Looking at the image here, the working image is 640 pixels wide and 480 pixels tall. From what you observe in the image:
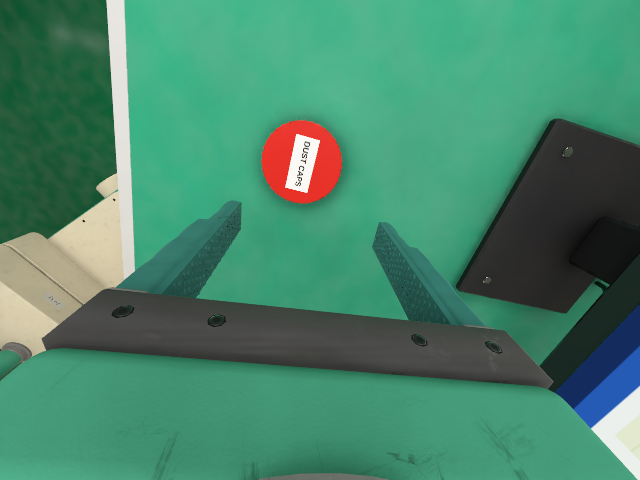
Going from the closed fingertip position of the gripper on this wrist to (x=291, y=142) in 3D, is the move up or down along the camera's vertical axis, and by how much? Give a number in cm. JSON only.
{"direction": "up", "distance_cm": 7.7}

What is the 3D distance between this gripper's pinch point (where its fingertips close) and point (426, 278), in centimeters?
10.4

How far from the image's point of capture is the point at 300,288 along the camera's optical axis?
1.028 ft

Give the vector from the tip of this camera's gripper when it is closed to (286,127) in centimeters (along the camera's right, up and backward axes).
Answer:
(-2.2, 8.8, -1.7)

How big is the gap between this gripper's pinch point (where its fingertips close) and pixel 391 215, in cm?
11.2

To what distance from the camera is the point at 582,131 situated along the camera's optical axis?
0.776ft

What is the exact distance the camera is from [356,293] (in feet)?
1.048

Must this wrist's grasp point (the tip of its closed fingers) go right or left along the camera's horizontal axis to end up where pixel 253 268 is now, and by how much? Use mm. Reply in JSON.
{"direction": "left", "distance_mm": 71}

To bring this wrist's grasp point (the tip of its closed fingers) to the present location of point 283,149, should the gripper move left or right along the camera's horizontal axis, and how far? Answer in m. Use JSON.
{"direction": "left", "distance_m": 0.025}

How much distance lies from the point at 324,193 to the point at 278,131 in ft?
0.231

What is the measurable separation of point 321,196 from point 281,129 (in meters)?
0.071

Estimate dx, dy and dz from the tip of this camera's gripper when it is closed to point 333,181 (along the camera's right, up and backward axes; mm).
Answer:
(21, 45, -38)

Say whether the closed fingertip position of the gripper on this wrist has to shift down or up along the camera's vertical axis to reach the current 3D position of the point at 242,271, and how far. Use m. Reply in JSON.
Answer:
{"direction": "down", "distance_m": 0.049}

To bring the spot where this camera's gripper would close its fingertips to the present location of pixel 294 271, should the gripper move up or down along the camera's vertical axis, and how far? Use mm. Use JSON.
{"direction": "down", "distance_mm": 50}

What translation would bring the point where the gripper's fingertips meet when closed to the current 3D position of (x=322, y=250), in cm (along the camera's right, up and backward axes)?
(1.1, -2.4, -8.5)

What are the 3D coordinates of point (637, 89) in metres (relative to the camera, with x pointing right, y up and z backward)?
(0.296, 0.140, -0.234)

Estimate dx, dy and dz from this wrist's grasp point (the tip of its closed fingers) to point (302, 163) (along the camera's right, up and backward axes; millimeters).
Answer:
(-8, 60, -30)

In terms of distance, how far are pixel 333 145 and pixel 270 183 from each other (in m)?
0.070

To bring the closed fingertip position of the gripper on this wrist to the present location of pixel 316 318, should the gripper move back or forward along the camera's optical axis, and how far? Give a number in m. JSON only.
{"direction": "back", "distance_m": 0.132}

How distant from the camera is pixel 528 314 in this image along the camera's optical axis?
0.344 metres
